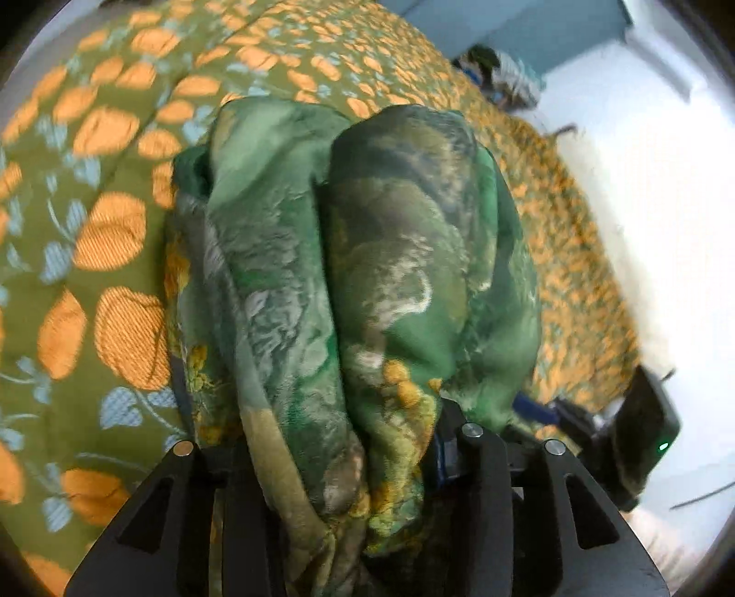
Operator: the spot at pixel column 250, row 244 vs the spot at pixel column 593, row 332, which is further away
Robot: spot at pixel column 593, row 332
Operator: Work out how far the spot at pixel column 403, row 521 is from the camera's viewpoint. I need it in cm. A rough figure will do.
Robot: 7
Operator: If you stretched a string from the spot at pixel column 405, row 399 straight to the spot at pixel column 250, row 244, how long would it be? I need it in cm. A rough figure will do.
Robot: 7
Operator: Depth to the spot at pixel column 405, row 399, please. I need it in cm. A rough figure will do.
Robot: 8
